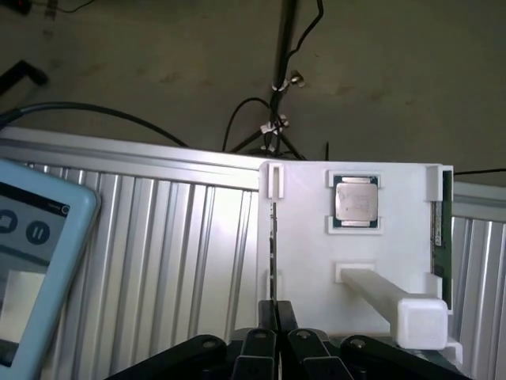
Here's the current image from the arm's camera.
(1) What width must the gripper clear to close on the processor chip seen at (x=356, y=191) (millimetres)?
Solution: 43 millimetres
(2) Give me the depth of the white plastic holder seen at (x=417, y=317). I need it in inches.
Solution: 7.1 inches
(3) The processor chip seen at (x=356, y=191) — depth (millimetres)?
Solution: 314 millimetres
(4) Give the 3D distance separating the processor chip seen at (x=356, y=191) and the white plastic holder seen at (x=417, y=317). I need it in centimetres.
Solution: 15.3 centimetres
